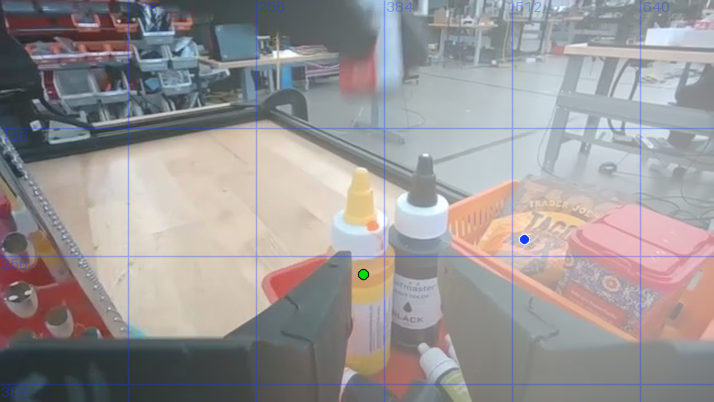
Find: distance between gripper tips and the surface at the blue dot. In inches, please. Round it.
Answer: 7 inches
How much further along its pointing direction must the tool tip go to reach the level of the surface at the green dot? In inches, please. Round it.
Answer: 2 inches
